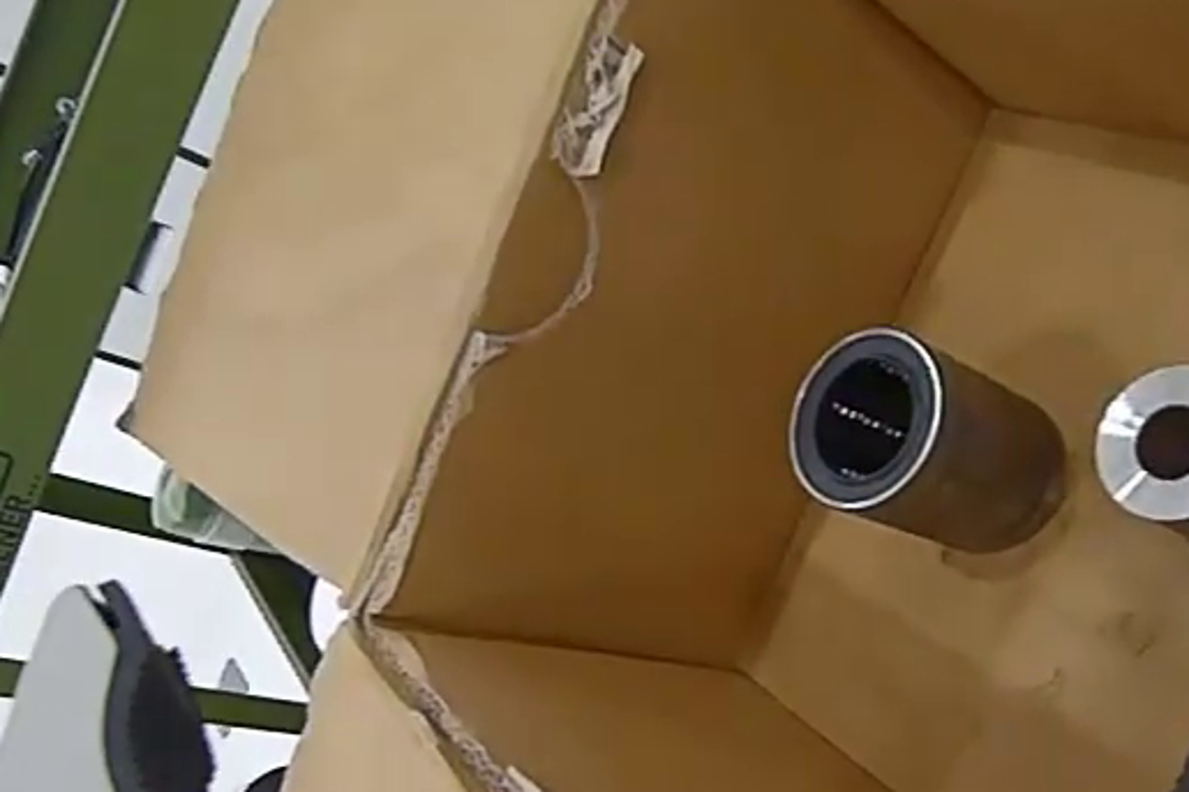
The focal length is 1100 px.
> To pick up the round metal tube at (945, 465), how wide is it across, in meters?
0.046 m
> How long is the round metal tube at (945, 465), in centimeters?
8.3 cm
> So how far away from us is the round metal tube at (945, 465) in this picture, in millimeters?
284 mm
